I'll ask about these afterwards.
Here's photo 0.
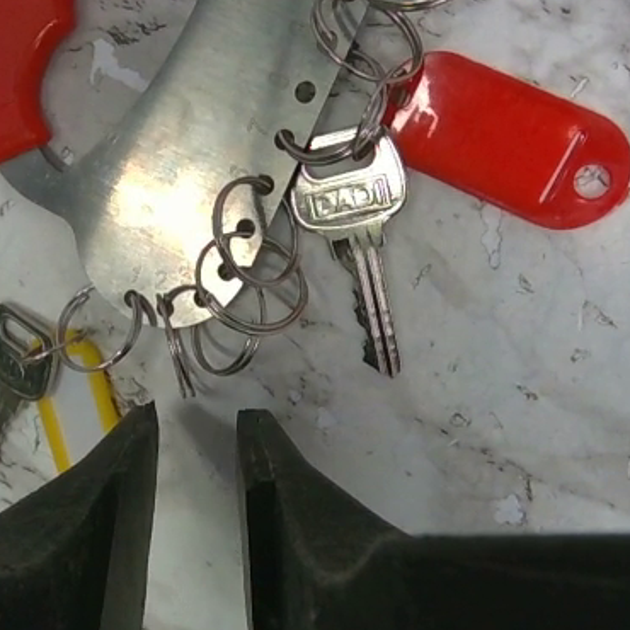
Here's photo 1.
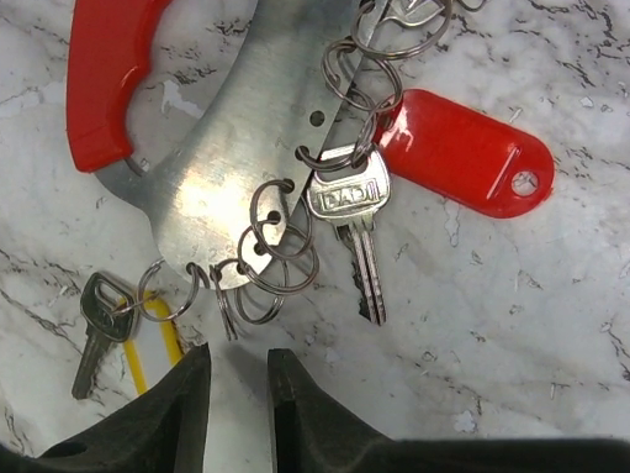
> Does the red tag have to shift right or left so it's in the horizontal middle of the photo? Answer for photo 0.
Left.
